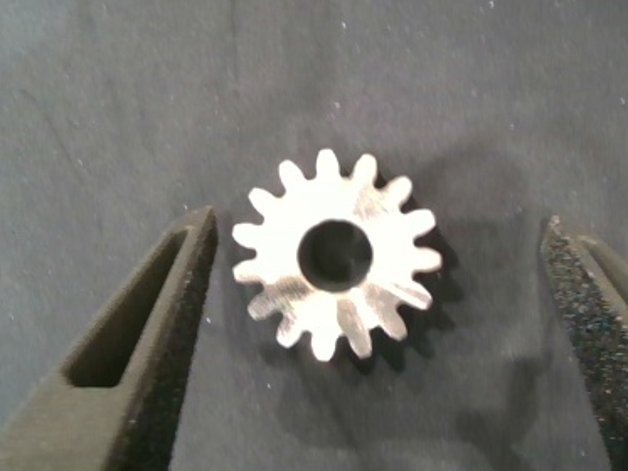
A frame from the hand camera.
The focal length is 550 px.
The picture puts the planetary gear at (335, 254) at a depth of 13 centimeters.
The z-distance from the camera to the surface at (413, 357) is 13 centimeters.
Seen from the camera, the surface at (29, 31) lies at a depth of 14 centimeters.
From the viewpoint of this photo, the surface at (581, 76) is 13 centimeters away.
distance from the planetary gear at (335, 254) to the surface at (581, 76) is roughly 7 centimeters
